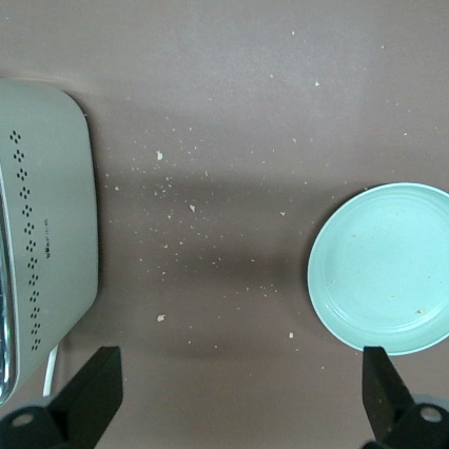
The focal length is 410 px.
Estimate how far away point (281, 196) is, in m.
0.447
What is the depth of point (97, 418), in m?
0.130
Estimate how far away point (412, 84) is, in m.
0.430
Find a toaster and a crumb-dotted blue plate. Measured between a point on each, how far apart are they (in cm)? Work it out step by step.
Toaster: at (14, 206), depth ≈ 27.6 cm
Crumb-dotted blue plate: at (397, 265), depth ≈ 46.5 cm
Gap across the image ≈ 32.8 cm
Depth gap = 46.5 - 27.6 = 18.9 cm
Total distance = √(gap across the image² + depth gap²) = √(32.8² + 18.9²) = 37.9 cm
